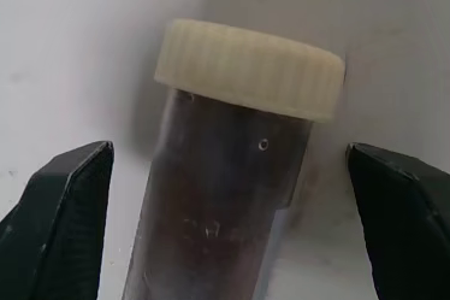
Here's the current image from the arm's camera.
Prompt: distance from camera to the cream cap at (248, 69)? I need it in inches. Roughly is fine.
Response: 3 in

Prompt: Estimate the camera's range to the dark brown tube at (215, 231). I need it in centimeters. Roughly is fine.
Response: 9 cm

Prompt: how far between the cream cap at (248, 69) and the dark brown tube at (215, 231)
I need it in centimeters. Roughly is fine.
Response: 3 cm

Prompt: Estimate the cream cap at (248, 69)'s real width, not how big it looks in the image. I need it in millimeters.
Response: 13 mm

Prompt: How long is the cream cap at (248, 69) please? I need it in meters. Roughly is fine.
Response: 0.03 m

